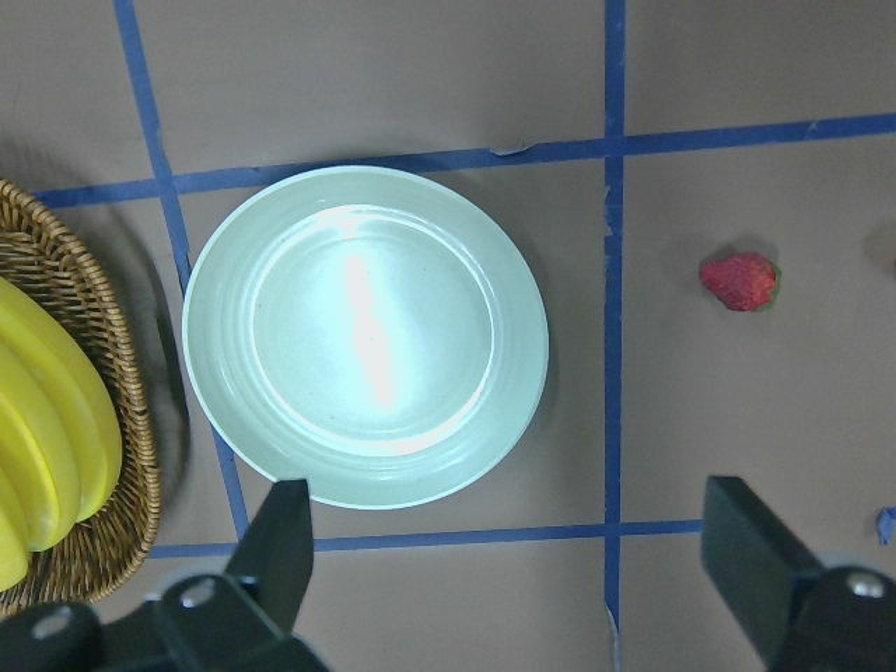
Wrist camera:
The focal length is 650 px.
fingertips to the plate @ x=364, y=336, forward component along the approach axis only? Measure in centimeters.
21.1 cm

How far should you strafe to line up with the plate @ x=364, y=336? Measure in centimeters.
6.9 cm left

